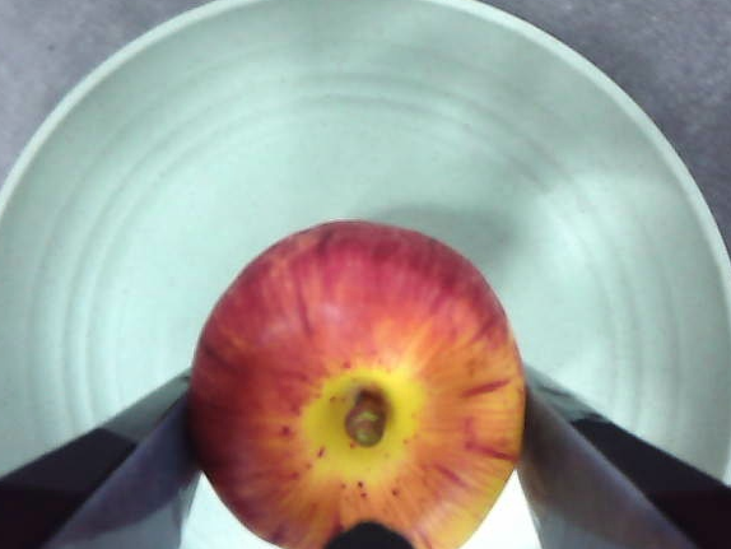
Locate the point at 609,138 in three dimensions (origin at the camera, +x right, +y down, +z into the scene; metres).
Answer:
(0.062, -0.035, 0.147)

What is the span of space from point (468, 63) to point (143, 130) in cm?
9.5

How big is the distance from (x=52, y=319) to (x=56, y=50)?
0.270ft

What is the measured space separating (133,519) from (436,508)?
0.052 meters

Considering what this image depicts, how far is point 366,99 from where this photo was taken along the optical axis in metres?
0.167

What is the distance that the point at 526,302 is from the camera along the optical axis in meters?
0.166

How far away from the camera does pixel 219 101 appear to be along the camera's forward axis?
169 mm

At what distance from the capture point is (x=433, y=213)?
0.167m

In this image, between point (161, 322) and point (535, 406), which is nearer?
point (535, 406)

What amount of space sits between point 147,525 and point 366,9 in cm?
12.6

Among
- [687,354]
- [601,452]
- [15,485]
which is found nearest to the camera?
[15,485]

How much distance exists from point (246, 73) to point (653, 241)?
0.120 m

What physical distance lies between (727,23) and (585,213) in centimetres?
6.5

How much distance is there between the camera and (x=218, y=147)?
0.172m

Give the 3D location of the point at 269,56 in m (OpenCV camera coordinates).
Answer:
(-0.027, -0.061, 0.160)

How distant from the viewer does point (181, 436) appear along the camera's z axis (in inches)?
4.42

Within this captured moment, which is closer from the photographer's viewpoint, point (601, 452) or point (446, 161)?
point (601, 452)

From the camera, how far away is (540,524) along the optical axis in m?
0.112

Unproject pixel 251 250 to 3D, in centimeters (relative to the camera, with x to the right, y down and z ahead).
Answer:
(-3.4, -0.7, 17.2)

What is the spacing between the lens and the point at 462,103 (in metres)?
0.164

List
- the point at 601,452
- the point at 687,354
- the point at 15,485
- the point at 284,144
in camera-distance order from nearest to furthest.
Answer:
the point at 15,485 → the point at 601,452 → the point at 687,354 → the point at 284,144

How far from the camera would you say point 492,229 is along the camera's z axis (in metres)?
0.166
